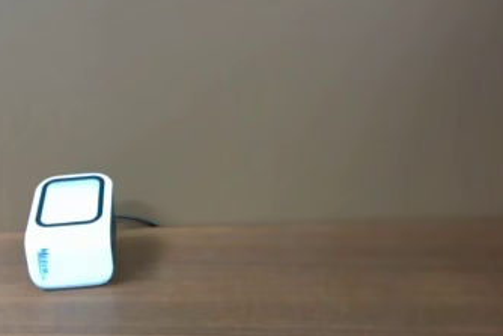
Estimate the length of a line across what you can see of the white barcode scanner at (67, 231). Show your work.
True span ~ 9.4 cm
Endpoints: (26, 231), (115, 231)
Span in the image = 115 - 26 = 89 px
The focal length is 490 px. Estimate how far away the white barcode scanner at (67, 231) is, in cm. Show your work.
Distance = focal length * true span / span in the image = 490 * 9.4 / 89 = 51.8 cm
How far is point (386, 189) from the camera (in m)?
0.594
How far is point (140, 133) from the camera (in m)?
0.594
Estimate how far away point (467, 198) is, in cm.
58.9
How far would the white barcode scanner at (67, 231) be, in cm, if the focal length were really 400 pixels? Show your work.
Distance = focal length * true span / span in the image = 400 * 9.4 / 89 = 42.2 cm
